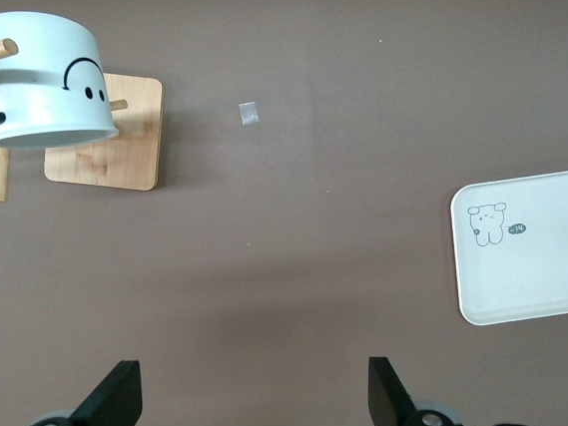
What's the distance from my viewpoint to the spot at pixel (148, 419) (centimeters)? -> approx. 58.9 centimeters
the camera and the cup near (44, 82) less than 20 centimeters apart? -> no
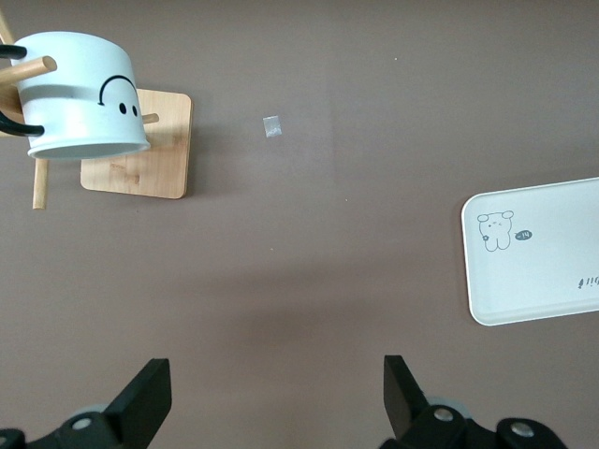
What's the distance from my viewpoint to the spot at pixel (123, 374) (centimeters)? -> approx. 58.8 centimeters
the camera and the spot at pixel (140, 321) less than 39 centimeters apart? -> no
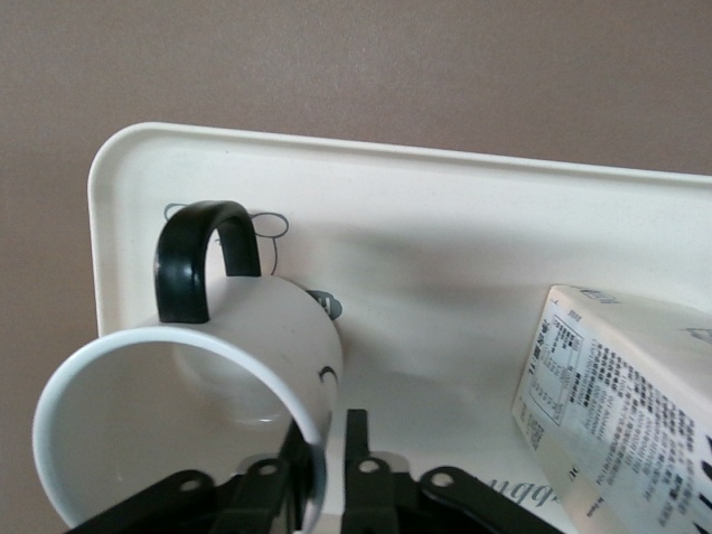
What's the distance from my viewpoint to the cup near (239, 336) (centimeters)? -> approx. 13.8 centimeters
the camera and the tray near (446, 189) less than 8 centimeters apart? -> no
